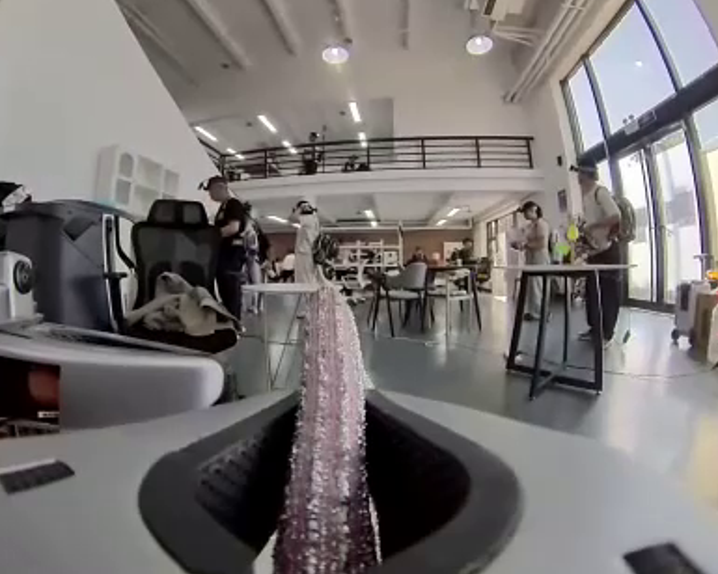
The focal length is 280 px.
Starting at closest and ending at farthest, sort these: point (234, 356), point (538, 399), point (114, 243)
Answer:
point (114, 243)
point (538, 399)
point (234, 356)

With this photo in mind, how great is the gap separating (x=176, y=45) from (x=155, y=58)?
2.112 feet

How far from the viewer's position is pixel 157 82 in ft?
7.84

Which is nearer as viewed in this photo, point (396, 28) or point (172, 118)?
point (172, 118)

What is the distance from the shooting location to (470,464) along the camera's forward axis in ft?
0.21

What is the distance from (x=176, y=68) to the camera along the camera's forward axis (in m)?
4.79

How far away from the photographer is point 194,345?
43.69 inches

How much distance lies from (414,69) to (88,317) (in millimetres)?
7272

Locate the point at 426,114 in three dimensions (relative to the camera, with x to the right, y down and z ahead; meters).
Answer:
(1.607, -3.910, 5.637)

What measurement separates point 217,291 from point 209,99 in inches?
270.38

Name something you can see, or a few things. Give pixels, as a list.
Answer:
- glittery silver-mauve scrubber [323,507]

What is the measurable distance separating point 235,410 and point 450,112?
23.357 feet

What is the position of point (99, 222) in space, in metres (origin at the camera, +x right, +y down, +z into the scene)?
(-1.271, -0.275, 1.036)

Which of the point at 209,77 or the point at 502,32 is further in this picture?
the point at 209,77

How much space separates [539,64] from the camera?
3.94 meters

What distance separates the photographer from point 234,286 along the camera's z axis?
4.735 feet

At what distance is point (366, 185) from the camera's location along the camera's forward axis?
5.81 m

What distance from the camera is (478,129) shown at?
5.57 meters
